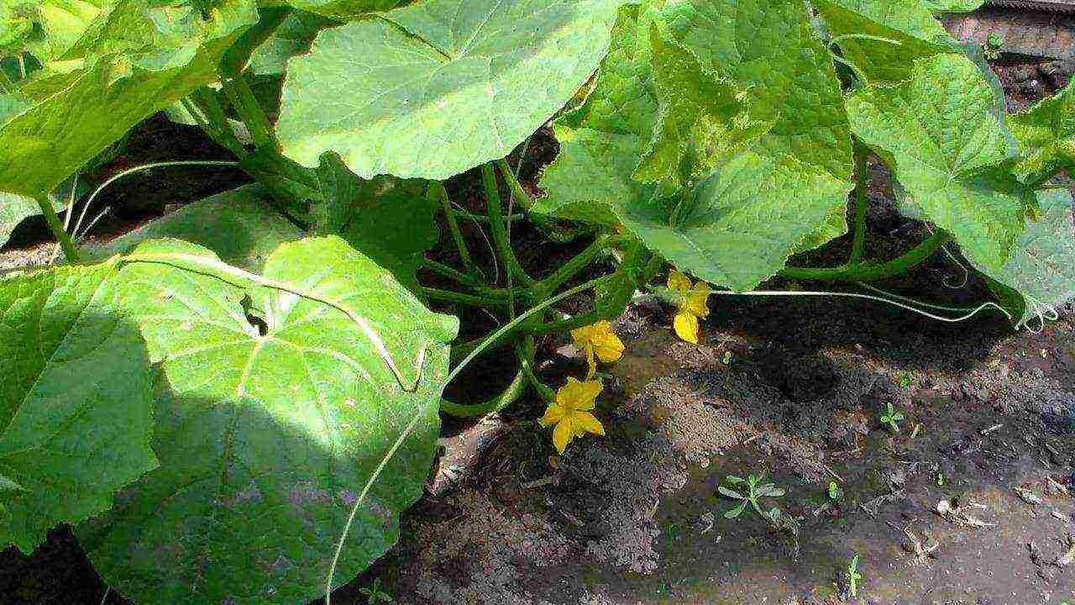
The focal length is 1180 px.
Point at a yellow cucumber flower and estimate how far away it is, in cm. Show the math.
Position in the image: (573, 412)
Opposite edges: (556, 450), (589, 380)
Span in pixels = sqrt((589 - 556)^2 + (450 - 380)^2) = 77 px
Actual span ≈ 4.4 cm
Distance = focal length * actual span / span in pixels = 1180 * 4.4 / 77 = 67.4 cm
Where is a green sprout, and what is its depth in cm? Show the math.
Position in the image: (756, 506)
Opposite edges: (726, 479), (798, 532)
Span in pixels = sqrt((798 - 726)^2 + (532 - 479)^2) = 89 px
Actual span ≈ 5.0 cm
Distance = focal length * actual span / span in pixels = 1180 * 5.0 / 89 = 66.3 cm
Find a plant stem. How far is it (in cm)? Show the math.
Position in the image: (872, 268)
Opposite edges: (782, 275), (949, 238)
Span in pixels = sqrt((949 - 782)^2 + (275 - 238)^2) = 171 px
Actual span ≈ 10.8 cm
Distance = focal length * actual span / span in pixels = 1180 * 10.8 / 171 = 74.5 cm
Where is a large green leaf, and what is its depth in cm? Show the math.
Position in the image: (689, 154)
Opposite edges: (558, 137), (829, 221)
Span in pixels = sqrt((829 - 558)^2 + (221 - 137)^2) = 284 px
Actual span ≈ 13.8 cm
Distance = focal length * actual span / span in pixels = 1180 * 13.8 / 284 = 57.3 cm
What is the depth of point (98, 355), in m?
0.527
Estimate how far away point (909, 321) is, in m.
0.796
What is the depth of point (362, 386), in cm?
57.2
